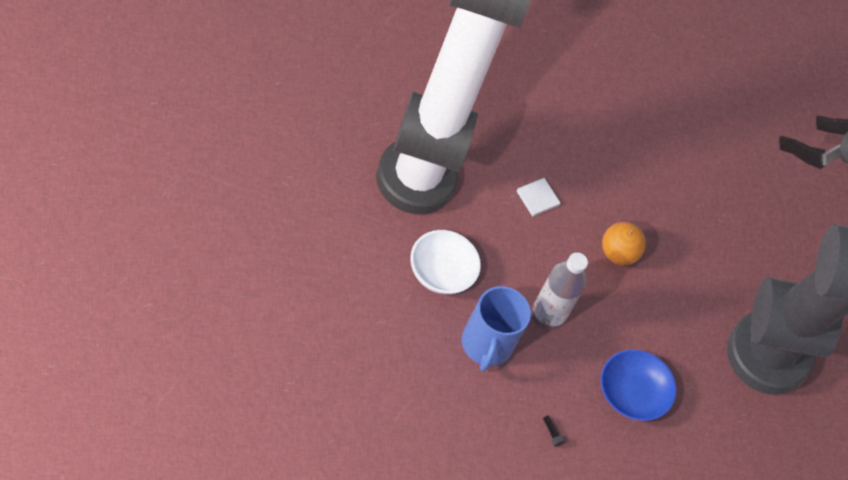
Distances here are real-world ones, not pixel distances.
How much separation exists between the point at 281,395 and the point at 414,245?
0.34 meters

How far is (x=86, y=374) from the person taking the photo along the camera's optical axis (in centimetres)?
397.4

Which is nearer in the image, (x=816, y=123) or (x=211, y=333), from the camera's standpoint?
(x=211, y=333)

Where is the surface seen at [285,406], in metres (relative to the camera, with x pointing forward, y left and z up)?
(4.021, 0.217, -0.261)

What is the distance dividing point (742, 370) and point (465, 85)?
2.228 feet

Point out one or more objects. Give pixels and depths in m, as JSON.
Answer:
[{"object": "tile", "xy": [538, 197], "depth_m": 4.298}, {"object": "bolt", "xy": [553, 432], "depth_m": 4.085}]

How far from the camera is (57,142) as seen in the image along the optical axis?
4.16 metres

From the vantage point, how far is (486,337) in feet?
13.32

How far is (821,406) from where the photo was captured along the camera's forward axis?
4.23m

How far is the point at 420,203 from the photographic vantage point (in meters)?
4.21

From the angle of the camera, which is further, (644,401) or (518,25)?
(644,401)

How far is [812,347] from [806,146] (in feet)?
1.16

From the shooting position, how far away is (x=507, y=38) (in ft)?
14.61

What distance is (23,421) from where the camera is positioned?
3.91 metres

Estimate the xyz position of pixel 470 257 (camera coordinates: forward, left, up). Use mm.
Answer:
(4199, -76, -29)

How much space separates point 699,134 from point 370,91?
0.58m

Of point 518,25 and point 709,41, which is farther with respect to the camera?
point 709,41

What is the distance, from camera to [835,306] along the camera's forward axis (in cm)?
390.5
